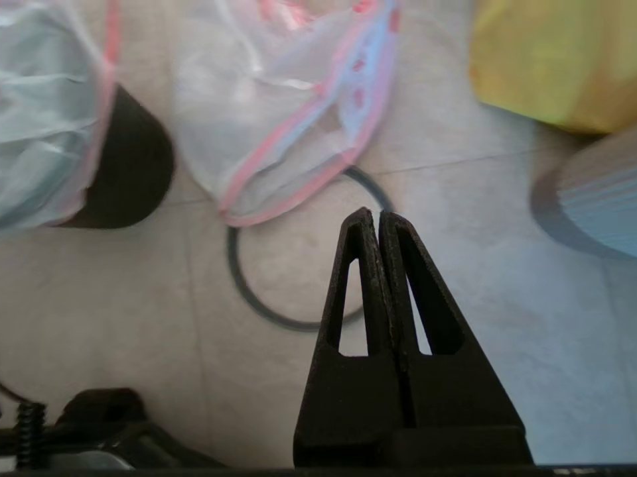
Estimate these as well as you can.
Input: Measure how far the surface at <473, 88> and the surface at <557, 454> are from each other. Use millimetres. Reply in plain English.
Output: A straight line from the surface at <473, 88> to the surface at <557, 454> would be 541 millimeters long.
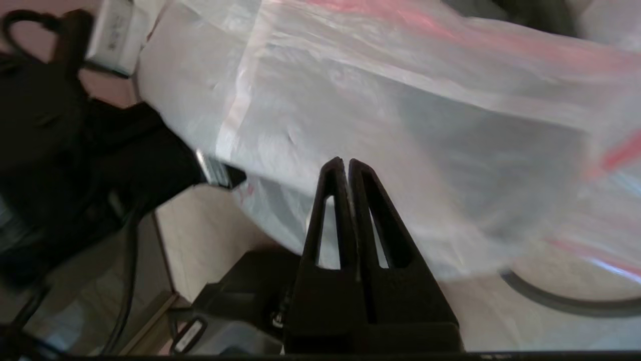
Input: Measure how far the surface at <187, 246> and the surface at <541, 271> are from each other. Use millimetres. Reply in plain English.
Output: A straight line from the surface at <187, 246> to the surface at <541, 271> would be 813 millimeters long.
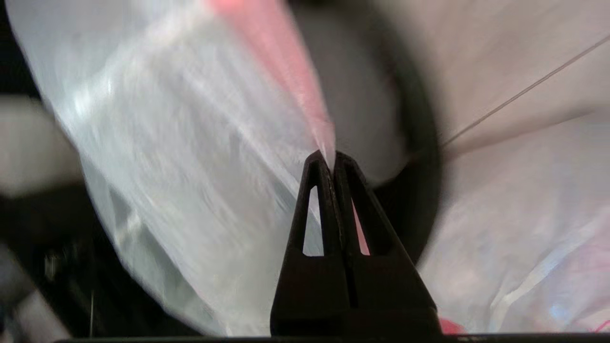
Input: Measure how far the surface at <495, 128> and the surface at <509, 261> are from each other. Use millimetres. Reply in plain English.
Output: A straight line from the surface at <495, 128> to the surface at <509, 261> would be 139 millimeters long.
